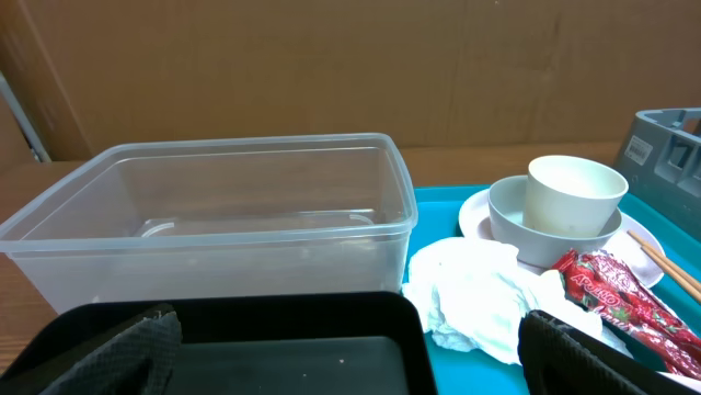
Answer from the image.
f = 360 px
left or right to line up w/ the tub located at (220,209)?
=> left
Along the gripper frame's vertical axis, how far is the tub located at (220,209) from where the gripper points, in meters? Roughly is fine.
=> down 0.13
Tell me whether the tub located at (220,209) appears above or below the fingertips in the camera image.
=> above
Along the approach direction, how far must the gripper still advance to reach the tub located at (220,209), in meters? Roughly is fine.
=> 0.32
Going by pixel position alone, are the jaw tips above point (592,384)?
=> yes
